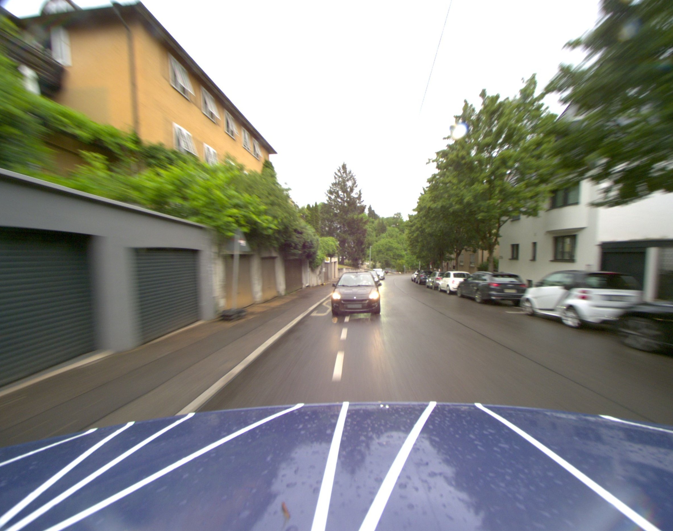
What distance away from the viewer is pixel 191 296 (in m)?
7.03

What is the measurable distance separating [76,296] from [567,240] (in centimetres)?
2028

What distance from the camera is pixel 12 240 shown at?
337 centimetres

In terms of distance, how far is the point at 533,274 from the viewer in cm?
1700

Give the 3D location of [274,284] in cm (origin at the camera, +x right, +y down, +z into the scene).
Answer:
(-320, 102, 1351)

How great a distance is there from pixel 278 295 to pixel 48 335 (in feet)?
32.7

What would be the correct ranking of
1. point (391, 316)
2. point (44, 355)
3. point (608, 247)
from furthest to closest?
point (608, 247) → point (391, 316) → point (44, 355)

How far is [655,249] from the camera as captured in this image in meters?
9.66

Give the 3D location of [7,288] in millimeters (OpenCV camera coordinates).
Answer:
(-4265, 307, 3512)

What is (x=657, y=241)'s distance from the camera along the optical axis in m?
10.0

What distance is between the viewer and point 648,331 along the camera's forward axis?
14.4ft

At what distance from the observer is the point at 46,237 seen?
12.3 ft

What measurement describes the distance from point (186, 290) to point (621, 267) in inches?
684

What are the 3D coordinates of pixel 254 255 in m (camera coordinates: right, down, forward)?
(-3.37, -0.39, 10.75)

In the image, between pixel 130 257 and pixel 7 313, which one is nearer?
pixel 7 313

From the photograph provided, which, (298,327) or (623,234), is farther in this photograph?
(623,234)

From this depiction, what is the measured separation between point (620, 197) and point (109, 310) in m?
12.2

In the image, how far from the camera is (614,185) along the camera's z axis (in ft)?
22.7

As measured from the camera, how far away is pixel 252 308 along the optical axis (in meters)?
10.7

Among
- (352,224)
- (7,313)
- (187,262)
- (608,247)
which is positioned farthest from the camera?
(352,224)

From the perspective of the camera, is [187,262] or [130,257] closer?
[130,257]

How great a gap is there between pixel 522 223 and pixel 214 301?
20633 mm

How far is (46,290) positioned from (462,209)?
1482cm
